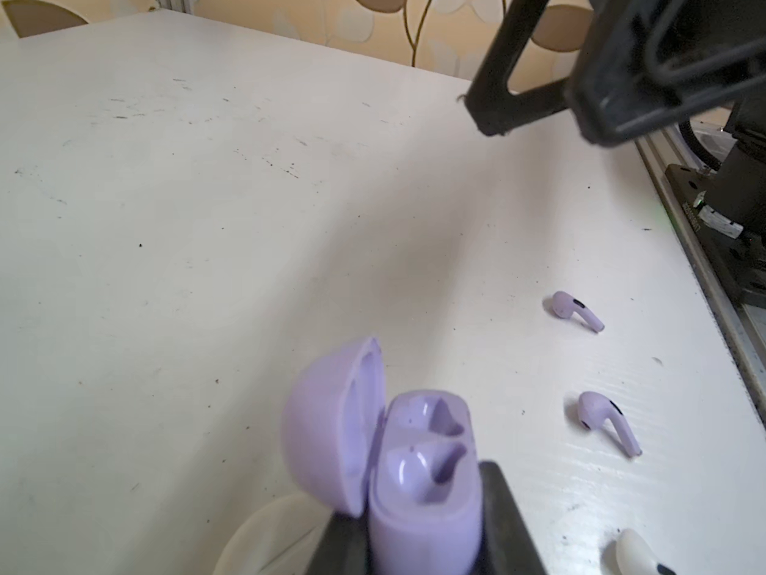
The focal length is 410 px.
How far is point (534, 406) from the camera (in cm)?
19.8
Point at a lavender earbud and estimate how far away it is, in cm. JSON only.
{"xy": [564, 305], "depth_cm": 24.3}
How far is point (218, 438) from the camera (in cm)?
16.5
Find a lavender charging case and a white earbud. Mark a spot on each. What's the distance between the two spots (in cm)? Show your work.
Lavender charging case: at (393, 460), depth ≈ 8.1 cm
White earbud: at (641, 567), depth ≈ 14.7 cm
Offset in the image plane ≈ 10.8 cm
Depth offset = 14.7 - 8.1 = 6.6 cm
Distance = √(offset in the image plane² + depth offset²) = √(10.8² + 6.6²) = 12.7 cm
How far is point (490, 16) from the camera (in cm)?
59.4
